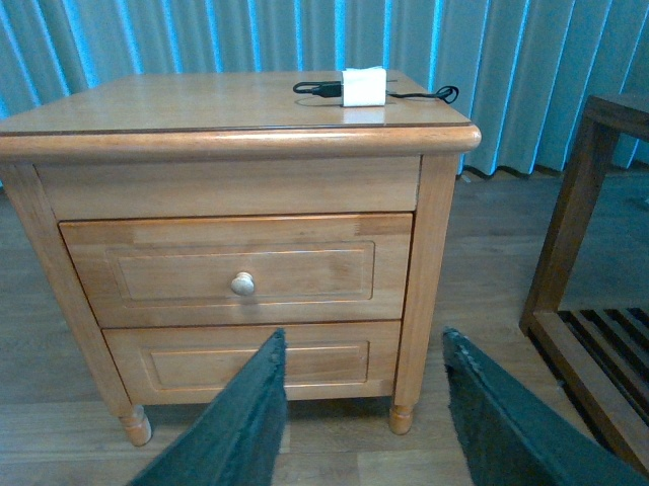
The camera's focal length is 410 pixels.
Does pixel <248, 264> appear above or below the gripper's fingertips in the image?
Above
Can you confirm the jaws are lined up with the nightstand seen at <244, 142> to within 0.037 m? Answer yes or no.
No
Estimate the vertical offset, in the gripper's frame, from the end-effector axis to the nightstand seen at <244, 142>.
Down 0.031 m
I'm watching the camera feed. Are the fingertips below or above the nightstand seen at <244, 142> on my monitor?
Below
